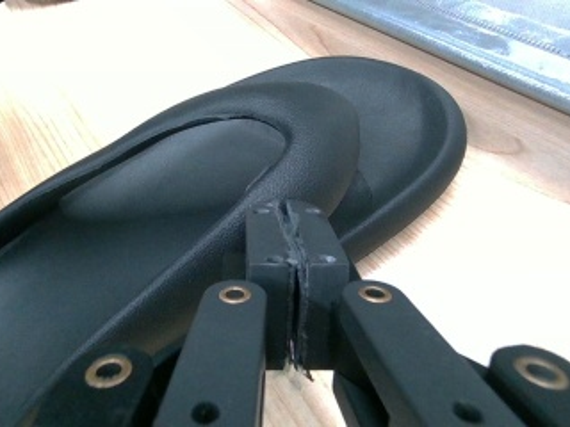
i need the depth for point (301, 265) ~7.8 cm
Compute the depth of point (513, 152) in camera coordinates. ~17.3 cm
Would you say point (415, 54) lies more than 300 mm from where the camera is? No
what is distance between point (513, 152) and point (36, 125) ~26.9 cm
